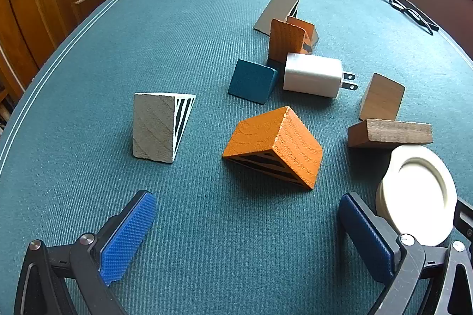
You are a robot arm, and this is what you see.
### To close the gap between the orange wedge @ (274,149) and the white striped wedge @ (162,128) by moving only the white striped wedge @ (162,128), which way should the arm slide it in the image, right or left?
Right

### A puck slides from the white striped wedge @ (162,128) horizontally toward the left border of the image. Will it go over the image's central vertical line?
No

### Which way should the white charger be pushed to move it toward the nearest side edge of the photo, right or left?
Right

